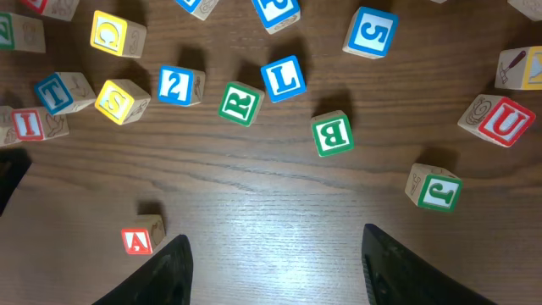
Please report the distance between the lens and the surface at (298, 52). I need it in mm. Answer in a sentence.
The distance from the camera to the surface at (298, 52) is 243 millimeters.

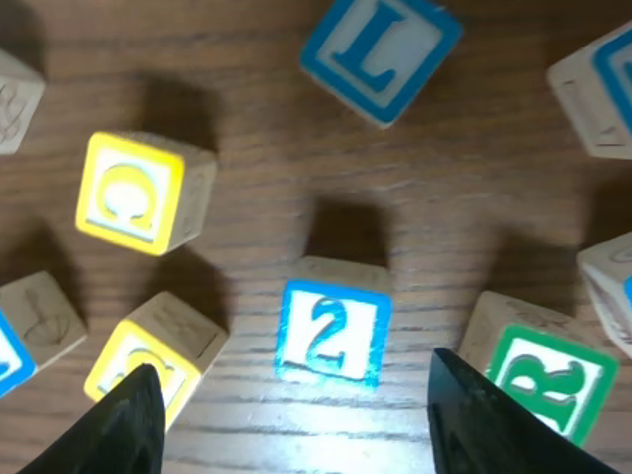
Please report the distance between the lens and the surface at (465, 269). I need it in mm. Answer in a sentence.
The distance from the camera to the surface at (465, 269) is 161 millimeters.

